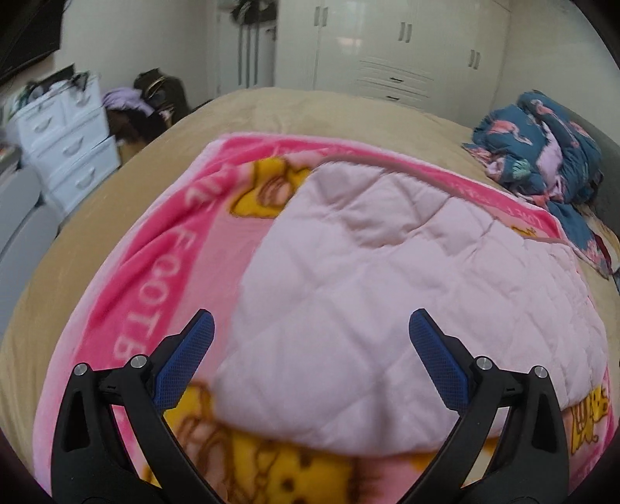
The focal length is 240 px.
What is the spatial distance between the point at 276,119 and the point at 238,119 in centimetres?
13.0

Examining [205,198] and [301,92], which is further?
[301,92]

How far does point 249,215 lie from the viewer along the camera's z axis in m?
0.340

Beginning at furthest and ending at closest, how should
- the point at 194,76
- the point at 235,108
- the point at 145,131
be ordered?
1. the point at 194,76
2. the point at 145,131
3. the point at 235,108

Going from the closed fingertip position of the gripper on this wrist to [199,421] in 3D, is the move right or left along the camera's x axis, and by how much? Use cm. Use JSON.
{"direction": "left", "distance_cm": 9.7}

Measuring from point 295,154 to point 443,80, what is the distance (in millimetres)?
2425

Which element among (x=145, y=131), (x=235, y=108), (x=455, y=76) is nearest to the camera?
(x=235, y=108)

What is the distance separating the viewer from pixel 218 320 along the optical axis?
0.743ft

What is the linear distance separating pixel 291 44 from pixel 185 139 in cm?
192.7

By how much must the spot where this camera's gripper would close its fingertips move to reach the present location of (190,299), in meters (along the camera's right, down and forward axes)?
(-0.133, 0.023, 0.107)

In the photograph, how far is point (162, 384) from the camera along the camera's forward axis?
5.8 cm

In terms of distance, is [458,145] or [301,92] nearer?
[458,145]

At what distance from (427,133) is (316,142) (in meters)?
0.641

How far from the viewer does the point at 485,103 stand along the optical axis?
1759mm

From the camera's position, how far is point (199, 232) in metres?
0.307

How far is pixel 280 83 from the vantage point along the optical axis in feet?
6.379

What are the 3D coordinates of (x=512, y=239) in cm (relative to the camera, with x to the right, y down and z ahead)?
(26.1, -1.0, 22.7)

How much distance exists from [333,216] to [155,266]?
0.740 ft

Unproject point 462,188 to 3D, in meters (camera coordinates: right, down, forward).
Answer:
(0.375, -0.145, 0.492)

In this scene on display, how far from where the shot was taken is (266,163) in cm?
39.6

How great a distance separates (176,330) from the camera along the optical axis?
0.209 metres

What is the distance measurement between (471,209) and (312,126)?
59.2cm

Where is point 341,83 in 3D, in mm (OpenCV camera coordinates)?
(305, -1588, 1915)

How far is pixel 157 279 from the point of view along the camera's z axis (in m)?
0.245

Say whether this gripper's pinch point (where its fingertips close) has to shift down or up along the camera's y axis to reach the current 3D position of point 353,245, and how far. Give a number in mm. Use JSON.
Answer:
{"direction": "up", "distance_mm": 35}

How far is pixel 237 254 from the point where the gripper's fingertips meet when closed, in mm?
184

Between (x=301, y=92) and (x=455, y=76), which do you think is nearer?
(x=301, y=92)
